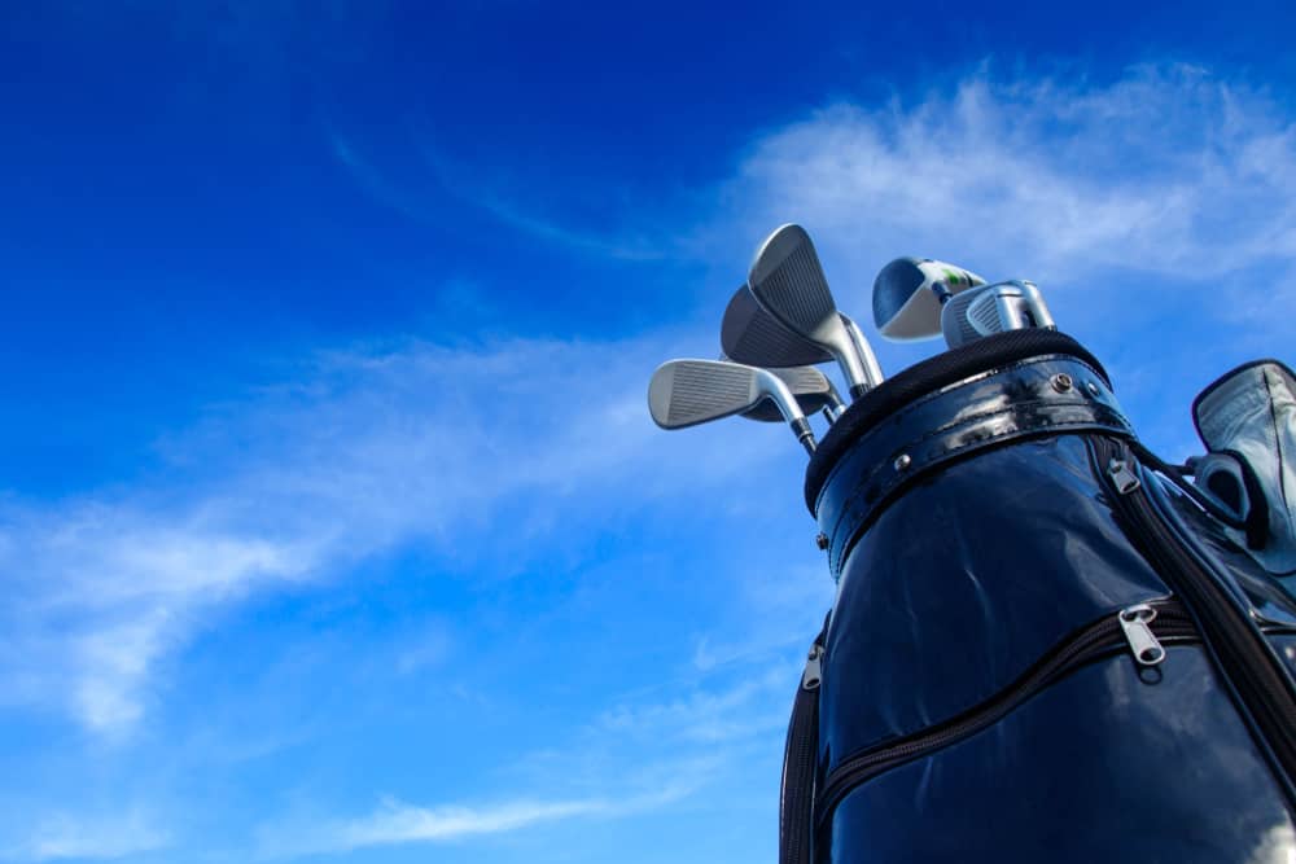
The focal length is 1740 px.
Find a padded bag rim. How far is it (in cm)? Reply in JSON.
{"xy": [932, 382], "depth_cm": 127.5}
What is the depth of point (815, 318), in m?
1.53
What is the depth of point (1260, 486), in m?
1.31
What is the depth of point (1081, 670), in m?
1.09
